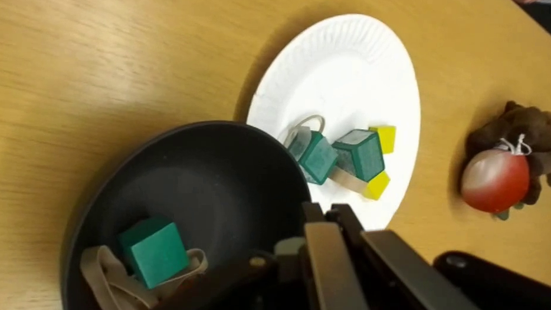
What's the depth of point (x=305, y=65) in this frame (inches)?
about 13.6 inches

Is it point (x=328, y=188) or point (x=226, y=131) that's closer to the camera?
point (x=226, y=131)

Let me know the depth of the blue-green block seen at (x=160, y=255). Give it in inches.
about 9.9 inches

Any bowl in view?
yes

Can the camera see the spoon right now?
no

